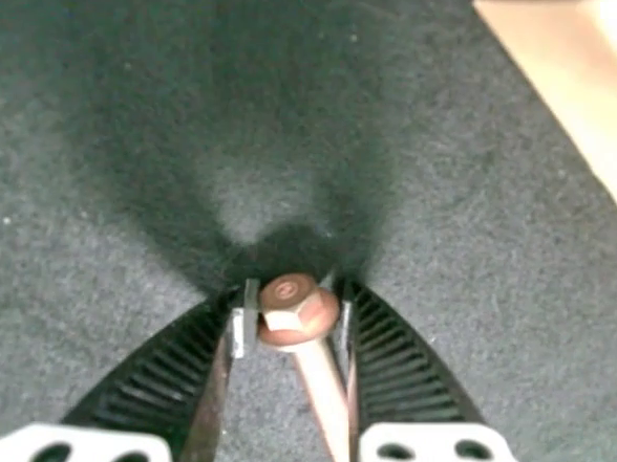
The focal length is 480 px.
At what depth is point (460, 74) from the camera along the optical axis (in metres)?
0.11

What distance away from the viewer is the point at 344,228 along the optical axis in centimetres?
12.4

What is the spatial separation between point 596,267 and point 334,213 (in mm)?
76

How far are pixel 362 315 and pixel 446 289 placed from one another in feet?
0.11

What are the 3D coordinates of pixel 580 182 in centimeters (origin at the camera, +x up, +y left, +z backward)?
(1.2, -7.0, -12.6)

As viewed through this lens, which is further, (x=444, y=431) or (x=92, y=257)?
(x=92, y=257)

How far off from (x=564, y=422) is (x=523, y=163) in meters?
0.09

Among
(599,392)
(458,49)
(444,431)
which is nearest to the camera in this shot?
(444,431)

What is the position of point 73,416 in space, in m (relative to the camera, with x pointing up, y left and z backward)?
(-0.031, 0.040, -0.079)

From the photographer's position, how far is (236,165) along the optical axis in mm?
115

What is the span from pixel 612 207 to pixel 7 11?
152mm

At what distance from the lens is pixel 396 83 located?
0.367ft

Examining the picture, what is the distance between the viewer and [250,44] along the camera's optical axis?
0.345 ft

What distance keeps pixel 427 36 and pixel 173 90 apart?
0.06 m

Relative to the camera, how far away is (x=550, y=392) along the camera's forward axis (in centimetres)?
15.1

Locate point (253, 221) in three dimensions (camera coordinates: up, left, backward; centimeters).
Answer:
(0.2, 1.4, -12.1)

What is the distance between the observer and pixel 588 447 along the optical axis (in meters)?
0.16

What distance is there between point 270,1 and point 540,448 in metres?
0.16

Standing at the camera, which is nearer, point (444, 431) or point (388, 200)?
point (444, 431)

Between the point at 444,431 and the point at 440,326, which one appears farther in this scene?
the point at 440,326

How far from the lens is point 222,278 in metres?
0.13

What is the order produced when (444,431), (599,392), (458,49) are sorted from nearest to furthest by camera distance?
(444,431)
(458,49)
(599,392)

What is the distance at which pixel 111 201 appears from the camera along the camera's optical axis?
0.380ft
